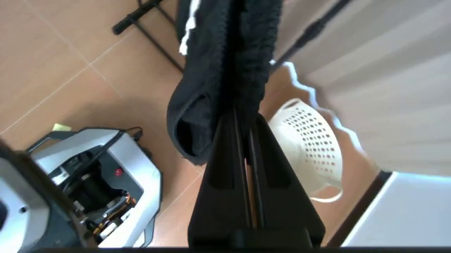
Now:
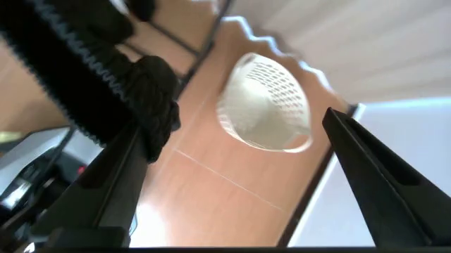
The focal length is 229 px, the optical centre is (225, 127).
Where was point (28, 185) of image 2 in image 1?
[67, 174]
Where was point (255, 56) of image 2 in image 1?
[299, 102]
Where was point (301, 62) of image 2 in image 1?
[335, 120]
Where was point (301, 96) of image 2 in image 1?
[335, 149]
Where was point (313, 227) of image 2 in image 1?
out of view
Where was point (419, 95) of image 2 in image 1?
out of view
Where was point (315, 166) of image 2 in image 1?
[337, 226]
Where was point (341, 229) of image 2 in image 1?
out of view
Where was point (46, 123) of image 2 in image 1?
[95, 123]
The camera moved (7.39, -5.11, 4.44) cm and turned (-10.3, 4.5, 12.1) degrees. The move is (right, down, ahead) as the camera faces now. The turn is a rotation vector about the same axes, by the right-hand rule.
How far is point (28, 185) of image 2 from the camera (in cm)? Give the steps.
In image 1: (67, 174)
Lens distortion: too large to triangulate
Depth ≈ 84.1 cm
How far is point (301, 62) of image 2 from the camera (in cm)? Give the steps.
In image 1: (335, 120)
Lens distortion: small
Without the rotation = (335, 120) rotated by (10.3, -4.5, -12.1) degrees = (308, 58)
Disparity in x = 308 - 301 = 7 px, too small to triangulate
Depth ≈ 138.4 cm
